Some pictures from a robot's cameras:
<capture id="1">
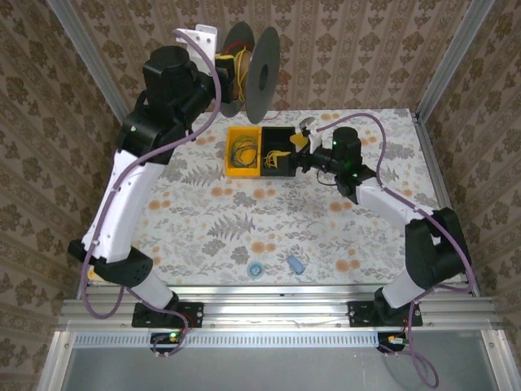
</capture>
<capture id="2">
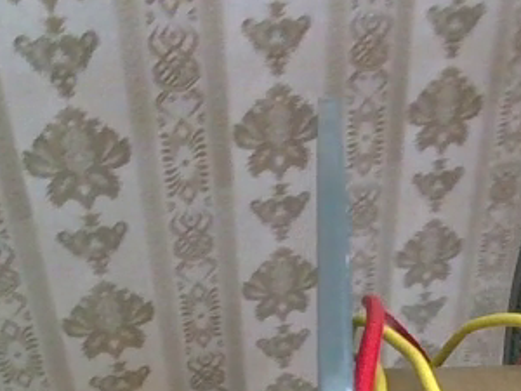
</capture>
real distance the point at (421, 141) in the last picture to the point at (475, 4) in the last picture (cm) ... 11.1
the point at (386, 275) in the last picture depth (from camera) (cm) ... 59.9
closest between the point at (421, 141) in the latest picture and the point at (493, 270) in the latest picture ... point at (421, 141) in the latest picture
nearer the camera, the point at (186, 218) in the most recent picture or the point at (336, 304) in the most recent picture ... point at (336, 304) in the most recent picture
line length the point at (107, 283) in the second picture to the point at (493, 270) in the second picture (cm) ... 36.2
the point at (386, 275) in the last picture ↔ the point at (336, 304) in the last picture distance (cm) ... 54.0
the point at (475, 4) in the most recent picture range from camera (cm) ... 51.0
